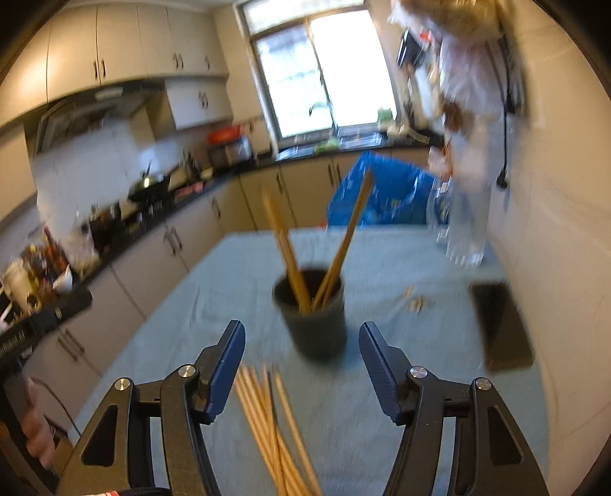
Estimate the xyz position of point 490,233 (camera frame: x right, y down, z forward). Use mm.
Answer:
(617, -100, 574)

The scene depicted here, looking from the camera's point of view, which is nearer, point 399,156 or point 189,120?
point 399,156

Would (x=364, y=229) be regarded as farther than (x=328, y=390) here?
Yes

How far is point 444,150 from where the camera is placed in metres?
1.017

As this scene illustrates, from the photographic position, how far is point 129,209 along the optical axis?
50.92 inches

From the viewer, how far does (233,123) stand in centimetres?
188.4

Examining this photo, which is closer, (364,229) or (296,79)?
(364,229)

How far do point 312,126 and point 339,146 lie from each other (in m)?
0.701

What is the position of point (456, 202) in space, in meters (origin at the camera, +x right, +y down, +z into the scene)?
(0.258, -0.102, 0.318)

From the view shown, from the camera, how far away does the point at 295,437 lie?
0.667 ft

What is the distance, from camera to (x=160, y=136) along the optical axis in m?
1.367

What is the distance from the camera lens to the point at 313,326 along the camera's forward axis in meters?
0.243

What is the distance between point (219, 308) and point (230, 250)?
22.9 cm

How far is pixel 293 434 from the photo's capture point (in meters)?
0.207

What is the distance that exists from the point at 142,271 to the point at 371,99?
2007 mm

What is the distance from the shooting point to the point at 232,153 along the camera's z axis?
150.8 centimetres

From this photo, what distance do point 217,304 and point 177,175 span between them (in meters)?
1.705

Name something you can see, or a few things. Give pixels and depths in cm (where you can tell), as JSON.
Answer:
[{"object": "dark round cup", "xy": [314, 322], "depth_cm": 23.9}, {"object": "clear glass jar", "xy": [458, 232]}, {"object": "blue bag", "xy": [385, 190], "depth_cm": 73.3}]
